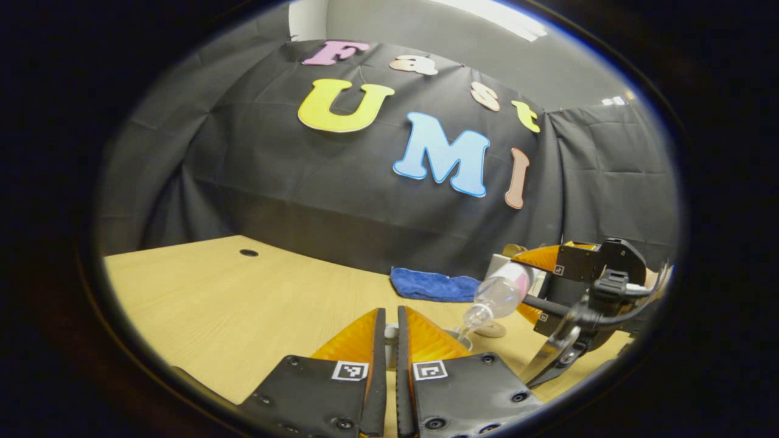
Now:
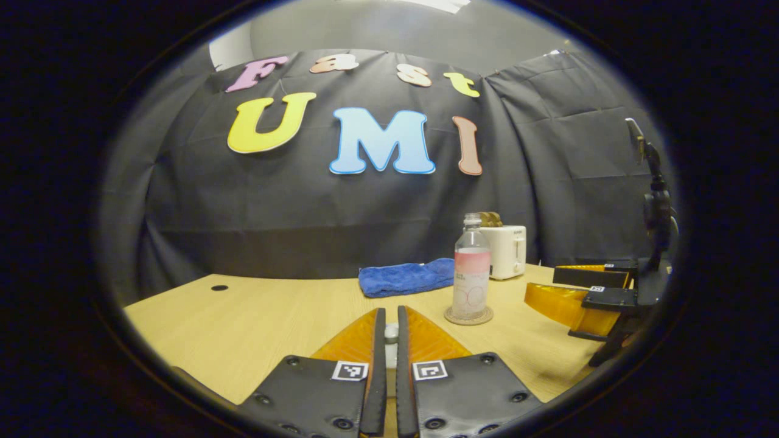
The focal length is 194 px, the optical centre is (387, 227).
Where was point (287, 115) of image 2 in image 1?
[363, 104]
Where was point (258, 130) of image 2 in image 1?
[332, 110]
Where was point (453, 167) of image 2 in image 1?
[499, 196]
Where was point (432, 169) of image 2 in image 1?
[482, 193]
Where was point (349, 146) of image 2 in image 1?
[415, 151]
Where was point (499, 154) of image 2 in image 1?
[542, 193]
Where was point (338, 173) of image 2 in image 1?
[400, 173]
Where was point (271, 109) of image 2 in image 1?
[347, 93]
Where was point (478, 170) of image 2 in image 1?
[520, 205]
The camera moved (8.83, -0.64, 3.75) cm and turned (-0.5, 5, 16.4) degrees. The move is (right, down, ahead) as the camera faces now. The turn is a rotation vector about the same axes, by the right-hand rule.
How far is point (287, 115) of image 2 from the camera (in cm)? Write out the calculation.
Same point in image 1: (363, 104)
Lens distortion: too large to triangulate
Depth ≈ 55.7 cm
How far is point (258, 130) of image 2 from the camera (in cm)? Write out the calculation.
Same point in image 1: (332, 110)
Lens distortion: too large to triangulate
Depth ≈ 52.6 cm
